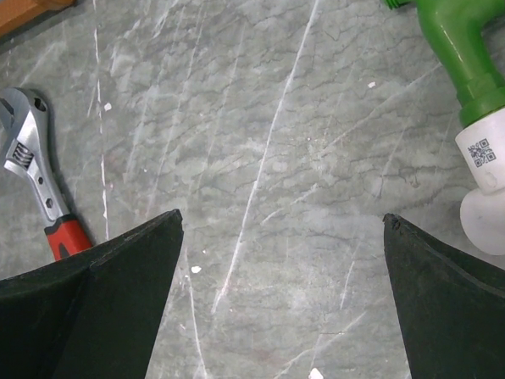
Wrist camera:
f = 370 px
If you stood beside the camera facing the same way as the lens, which side is the red handle on, right or left?
Left
Is the red handle neither right of the centre nor in the exact middle of the photo?
Yes
